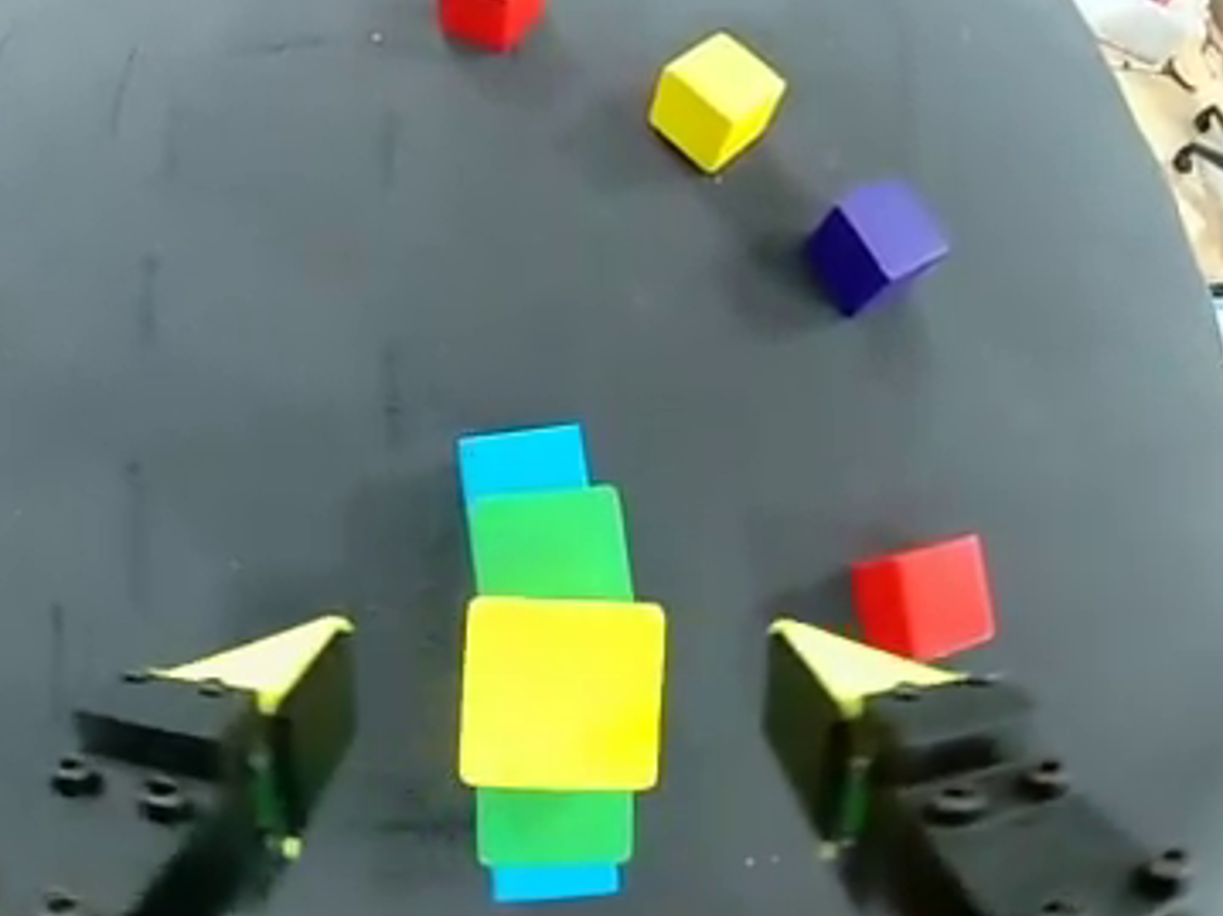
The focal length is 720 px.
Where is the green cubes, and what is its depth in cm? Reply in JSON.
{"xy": [550, 543], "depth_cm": 13.9}
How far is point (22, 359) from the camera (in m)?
0.20
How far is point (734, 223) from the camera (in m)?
0.24
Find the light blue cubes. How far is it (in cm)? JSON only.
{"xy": [526, 464], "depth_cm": 17.4}
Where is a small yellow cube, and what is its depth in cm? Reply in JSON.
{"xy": [560, 696], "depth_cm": 10.2}
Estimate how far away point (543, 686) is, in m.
0.10
